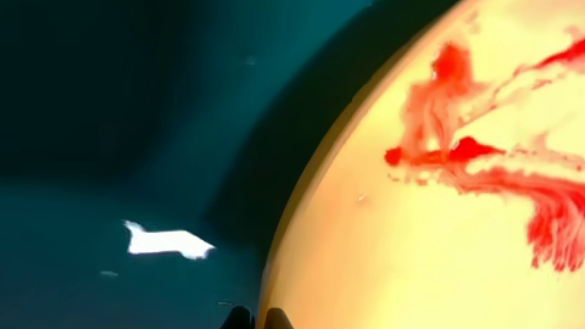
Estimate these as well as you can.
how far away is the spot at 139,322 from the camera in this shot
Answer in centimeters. I'd say 10.6 cm.
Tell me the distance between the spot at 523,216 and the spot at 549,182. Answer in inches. Looks like 0.4 in.
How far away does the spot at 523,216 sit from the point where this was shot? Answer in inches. Roughly 4.3 in.
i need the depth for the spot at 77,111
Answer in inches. 3.1 in or so.
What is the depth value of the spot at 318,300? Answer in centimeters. Somewhere near 9.5 cm.
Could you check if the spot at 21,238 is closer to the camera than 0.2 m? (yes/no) yes
